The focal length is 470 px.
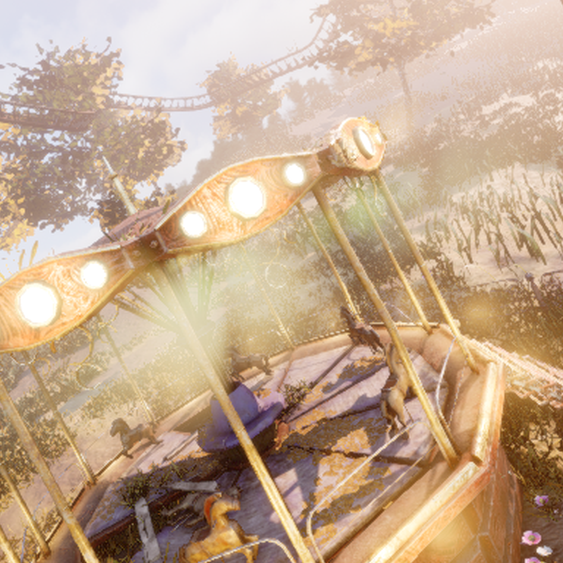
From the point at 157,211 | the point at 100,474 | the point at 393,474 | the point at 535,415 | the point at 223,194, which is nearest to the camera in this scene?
the point at 223,194

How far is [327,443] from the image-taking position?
23.3 feet

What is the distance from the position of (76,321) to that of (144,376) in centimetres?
1337

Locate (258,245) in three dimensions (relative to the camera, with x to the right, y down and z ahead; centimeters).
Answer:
(-165, -244, 3058)

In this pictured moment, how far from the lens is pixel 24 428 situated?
4.31m

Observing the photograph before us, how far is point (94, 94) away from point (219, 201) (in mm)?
38513

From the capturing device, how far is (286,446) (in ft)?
24.8

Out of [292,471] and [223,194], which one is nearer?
[223,194]

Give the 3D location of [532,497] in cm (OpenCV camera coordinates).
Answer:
(333, 289, 710)

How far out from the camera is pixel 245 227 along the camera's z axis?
419 cm

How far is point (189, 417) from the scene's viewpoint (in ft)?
35.9

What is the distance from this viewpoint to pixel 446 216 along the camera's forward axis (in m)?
20.0

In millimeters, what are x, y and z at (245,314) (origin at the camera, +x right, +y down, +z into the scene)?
(-1614, 1308, 19683)

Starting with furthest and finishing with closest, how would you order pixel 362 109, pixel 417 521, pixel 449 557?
pixel 362 109 > pixel 449 557 > pixel 417 521

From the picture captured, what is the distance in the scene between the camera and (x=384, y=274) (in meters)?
16.1

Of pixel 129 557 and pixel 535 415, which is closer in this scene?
pixel 129 557

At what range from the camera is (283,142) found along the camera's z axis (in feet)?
193

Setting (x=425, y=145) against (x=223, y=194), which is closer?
(x=223, y=194)

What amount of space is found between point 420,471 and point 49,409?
18.2 metres

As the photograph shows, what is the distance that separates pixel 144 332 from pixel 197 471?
62.4 ft

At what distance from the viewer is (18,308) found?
375cm

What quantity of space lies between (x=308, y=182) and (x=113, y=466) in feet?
26.6

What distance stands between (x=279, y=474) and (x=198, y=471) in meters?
1.89
